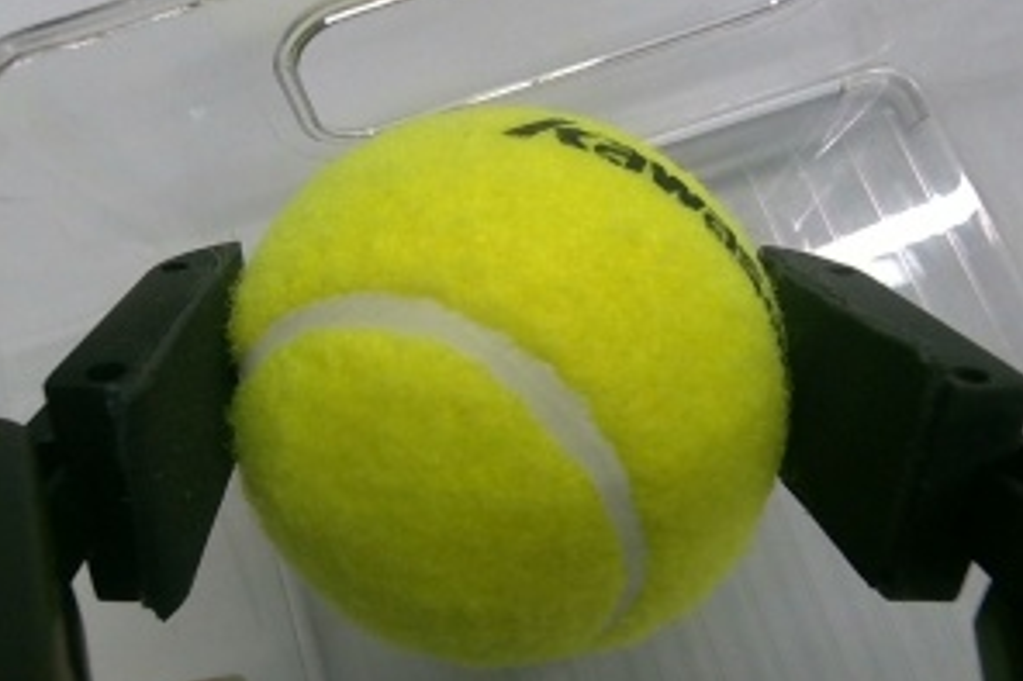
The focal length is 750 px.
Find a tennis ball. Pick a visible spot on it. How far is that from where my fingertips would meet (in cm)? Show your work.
Where the fingertips would meet: pixel (482, 331), depth: about 10.8 cm
Tennis ball: pixel (506, 413), depth: about 7.7 cm
Ahead = object depth - fingertip depth = 7.7 - 10.8 = -3.1 cm
Right of the fingertips: about 0.1 cm
Down from the fingertips: about 1.0 cm
Straight-line distance = sqrt(ahead^2 + right^2 + down^2) = sqrt((-3.1)^2 + 0.1^2 + 1.0^2) = 3.3 cm
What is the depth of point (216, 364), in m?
0.09
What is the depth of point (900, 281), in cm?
13.9
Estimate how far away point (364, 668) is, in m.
0.13
